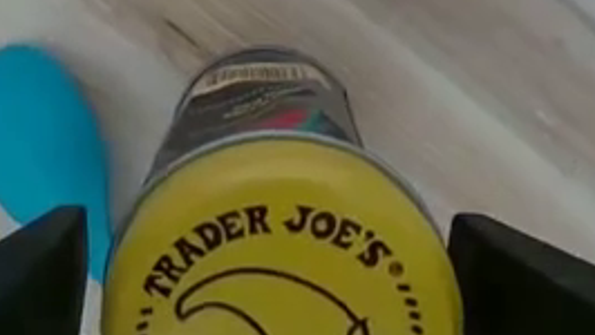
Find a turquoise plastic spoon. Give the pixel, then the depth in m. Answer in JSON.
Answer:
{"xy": [36, 148], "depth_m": 0.185}

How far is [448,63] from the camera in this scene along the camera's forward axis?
197mm

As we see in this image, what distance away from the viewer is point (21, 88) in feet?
0.61

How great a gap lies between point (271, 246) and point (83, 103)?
0.390 ft

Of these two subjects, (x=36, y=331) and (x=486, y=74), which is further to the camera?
(x=486, y=74)

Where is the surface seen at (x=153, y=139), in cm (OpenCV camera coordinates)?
(-4.0, -0.8, 19.8)

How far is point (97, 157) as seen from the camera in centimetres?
18.7

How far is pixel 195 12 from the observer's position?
0.19 metres

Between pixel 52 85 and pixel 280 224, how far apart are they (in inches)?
4.83

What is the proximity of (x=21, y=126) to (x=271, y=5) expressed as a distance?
0.241ft

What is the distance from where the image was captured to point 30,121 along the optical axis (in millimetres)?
185

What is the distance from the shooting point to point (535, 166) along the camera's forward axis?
207 millimetres

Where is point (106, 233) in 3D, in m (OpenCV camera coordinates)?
(-0.051, 0.018, 0.191)

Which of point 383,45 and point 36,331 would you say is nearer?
point 36,331

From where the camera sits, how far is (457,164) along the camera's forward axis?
0.674 feet

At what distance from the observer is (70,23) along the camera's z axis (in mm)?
187

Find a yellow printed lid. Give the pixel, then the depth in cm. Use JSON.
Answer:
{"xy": [285, 313], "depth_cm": 8.6}

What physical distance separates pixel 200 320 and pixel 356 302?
1.8 centimetres
